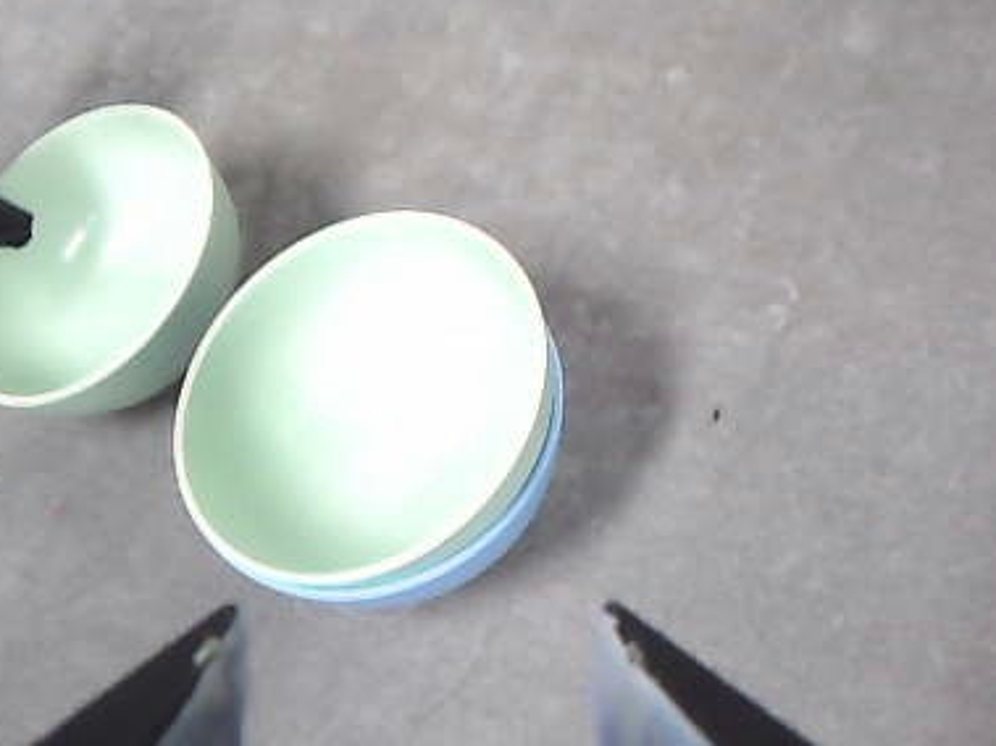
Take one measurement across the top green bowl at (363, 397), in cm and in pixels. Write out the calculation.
Actual size ≈ 13.0 cm
Edge pixels: (182, 490), (539, 312)
Apparent size = sqrt((539 - 182)^2 + (490 - 312)^2) = 399 px
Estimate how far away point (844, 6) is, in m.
0.503
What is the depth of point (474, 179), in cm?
51.3
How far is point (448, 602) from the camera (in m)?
0.419
